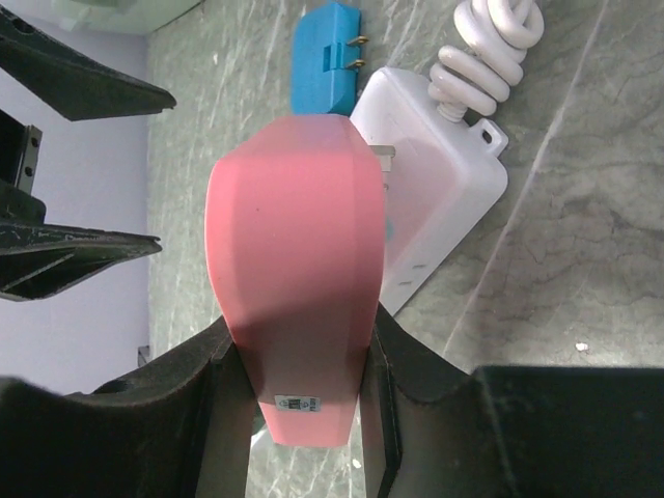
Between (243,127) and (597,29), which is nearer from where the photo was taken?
(597,29)

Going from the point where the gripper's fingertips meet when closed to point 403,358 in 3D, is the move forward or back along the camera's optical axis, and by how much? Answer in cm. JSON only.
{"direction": "back", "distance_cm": 6.0}

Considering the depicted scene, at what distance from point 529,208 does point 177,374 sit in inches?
5.89

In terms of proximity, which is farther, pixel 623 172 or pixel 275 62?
pixel 275 62

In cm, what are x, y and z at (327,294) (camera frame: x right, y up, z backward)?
(-0.1, -0.9, -8.8)

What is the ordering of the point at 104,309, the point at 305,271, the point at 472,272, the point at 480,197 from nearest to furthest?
the point at 305,271
the point at 480,197
the point at 472,272
the point at 104,309

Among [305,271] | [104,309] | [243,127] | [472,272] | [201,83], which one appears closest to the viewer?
[305,271]

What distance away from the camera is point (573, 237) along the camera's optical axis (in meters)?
0.165

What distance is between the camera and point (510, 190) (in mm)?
186

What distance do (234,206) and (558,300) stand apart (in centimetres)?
14.0

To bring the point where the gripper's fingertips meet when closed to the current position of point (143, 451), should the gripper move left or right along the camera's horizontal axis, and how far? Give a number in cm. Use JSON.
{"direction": "left", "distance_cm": 1.6}

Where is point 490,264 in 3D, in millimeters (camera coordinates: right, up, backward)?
(69, -7, -196)

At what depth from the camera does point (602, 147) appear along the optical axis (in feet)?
0.510

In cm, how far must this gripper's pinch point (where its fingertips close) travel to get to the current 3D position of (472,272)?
8.9

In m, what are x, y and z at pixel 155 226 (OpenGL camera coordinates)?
(-0.281, 0.035, -0.712)

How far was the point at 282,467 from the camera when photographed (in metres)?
0.368

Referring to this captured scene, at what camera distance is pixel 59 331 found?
72.4cm

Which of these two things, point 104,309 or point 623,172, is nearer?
point 623,172

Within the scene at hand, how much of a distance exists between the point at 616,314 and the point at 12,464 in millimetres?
171

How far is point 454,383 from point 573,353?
0.116 m

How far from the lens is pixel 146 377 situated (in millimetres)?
81

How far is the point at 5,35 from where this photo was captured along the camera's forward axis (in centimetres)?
22.1

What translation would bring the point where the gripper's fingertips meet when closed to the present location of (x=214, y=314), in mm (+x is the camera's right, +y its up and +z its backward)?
(-123, -54, -345)

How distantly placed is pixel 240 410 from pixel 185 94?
523 millimetres

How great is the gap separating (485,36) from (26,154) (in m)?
0.260

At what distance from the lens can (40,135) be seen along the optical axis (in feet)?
0.908

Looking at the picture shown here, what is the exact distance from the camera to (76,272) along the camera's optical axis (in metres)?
0.245
